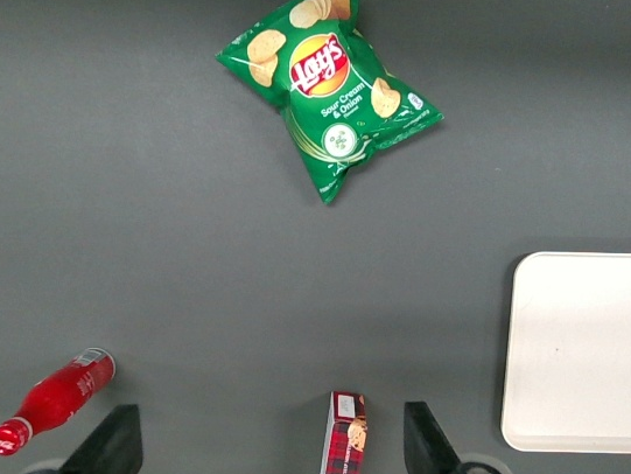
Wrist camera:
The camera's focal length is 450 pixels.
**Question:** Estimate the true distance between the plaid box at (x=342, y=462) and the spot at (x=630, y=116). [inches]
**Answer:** Close to 21.5 in.

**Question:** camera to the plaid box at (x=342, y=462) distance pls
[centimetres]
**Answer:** The camera is 50.3 cm from the plaid box at (x=342, y=462).

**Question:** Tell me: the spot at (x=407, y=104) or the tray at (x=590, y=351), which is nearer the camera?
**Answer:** The spot at (x=407, y=104) sits closer.

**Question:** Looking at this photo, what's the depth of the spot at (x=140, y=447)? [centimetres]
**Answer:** About 14.8 cm from the camera.

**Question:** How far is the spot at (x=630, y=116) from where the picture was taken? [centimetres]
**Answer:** It's 57.4 cm away.

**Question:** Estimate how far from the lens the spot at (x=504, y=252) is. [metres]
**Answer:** Roughly 0.581 m from the viewpoint.

